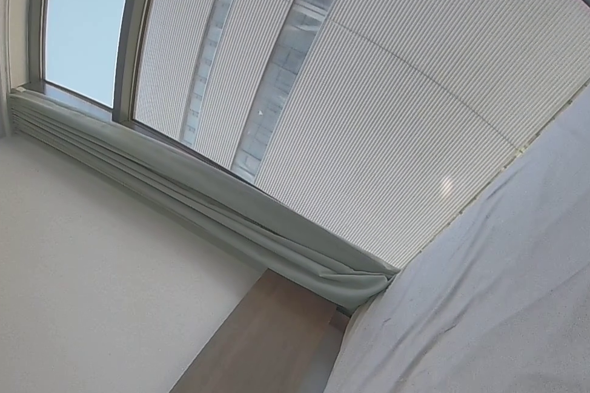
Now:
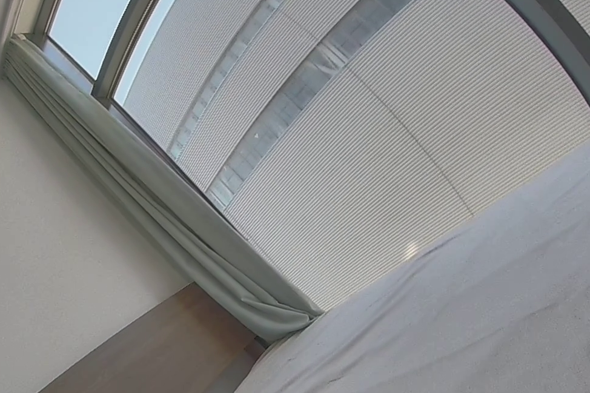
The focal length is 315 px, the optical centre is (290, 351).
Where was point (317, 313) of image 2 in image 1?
[393, 272]
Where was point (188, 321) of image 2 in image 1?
[273, 307]
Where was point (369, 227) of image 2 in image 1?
[425, 179]
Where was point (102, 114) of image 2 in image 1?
[132, 137]
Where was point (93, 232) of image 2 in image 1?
[159, 248]
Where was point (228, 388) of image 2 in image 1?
[326, 360]
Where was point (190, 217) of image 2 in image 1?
[250, 210]
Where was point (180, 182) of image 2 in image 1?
[231, 180]
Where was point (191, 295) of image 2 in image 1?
[270, 282]
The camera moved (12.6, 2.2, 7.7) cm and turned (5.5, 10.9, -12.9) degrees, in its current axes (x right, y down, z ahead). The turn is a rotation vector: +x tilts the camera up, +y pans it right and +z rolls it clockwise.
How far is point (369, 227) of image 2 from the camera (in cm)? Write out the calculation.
Same point in image 1: (425, 179)
Lens distortion: too large to triangulate
Estimated depth ≈ 110.3 cm
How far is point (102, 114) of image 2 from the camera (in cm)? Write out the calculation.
Same point in image 1: (132, 137)
Lens distortion: too large to triangulate
Estimated depth ≈ 109.7 cm
